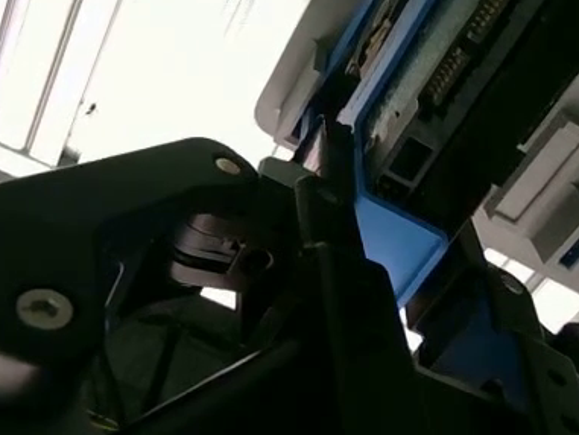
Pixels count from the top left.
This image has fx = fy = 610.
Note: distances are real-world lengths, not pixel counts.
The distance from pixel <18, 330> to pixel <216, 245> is 4.7 centimetres.
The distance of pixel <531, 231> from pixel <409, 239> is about 19.3 centimetres.
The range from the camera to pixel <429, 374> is 8.9 centimetres.
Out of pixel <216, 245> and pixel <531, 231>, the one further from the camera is pixel <531, 231>.
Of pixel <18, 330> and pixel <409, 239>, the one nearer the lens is pixel <18, 330>.
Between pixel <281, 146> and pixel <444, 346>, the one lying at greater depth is pixel <281, 146>.
